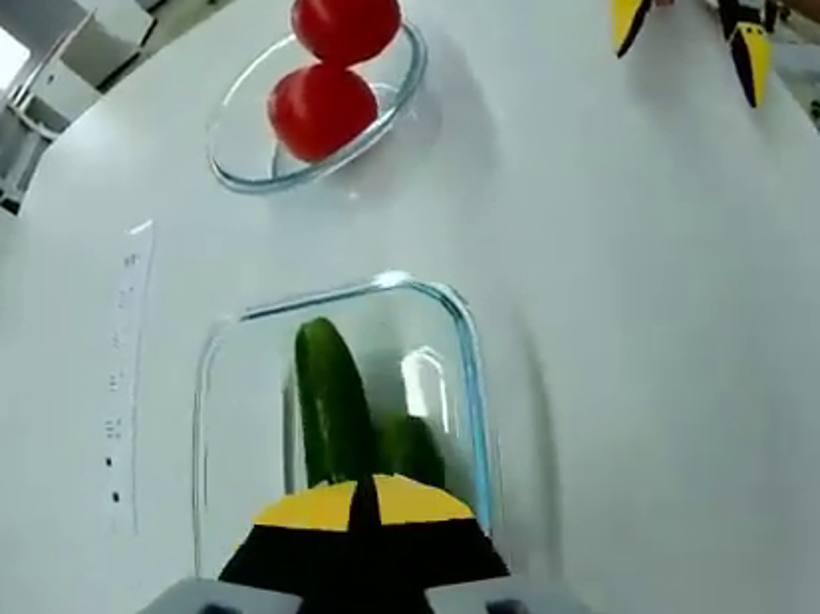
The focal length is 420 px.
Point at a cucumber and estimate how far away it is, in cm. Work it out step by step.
Location: (338, 434)
Edges: (300, 404), (363, 396)
Span in pixels = √((363 - 300)² + (404 - 396)²) = 64 px
Real span ≈ 2.7 cm
Depth = focal length × real span / span in pixels = 420 × 2.7 / 64 = 17.7 cm
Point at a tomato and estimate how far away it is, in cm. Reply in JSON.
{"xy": [346, 16], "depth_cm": 21.8}
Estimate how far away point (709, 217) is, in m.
0.176
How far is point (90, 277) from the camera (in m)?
0.419
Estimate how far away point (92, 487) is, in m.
0.295
